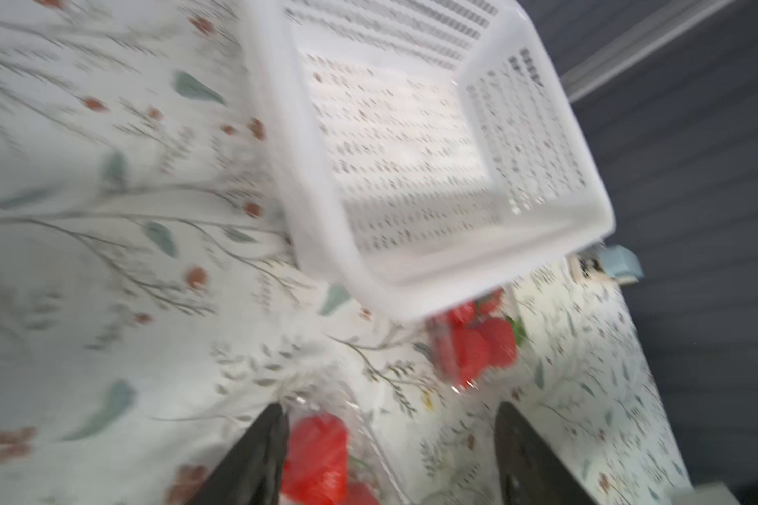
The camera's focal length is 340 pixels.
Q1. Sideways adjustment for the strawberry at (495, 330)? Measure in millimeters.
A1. Right 88 millimeters

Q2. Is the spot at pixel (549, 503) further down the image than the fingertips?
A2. Yes

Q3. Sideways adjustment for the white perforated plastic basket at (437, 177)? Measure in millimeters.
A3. Right 52 millimeters

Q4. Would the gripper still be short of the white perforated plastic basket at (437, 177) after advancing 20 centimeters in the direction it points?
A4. Yes

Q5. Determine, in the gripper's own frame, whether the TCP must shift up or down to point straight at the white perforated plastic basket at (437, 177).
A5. Down

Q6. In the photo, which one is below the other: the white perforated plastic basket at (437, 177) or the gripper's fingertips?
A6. The gripper's fingertips

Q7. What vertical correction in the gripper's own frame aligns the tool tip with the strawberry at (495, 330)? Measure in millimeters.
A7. Down 112 millimeters

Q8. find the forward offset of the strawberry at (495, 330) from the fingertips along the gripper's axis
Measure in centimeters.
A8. 15.3 centimeters

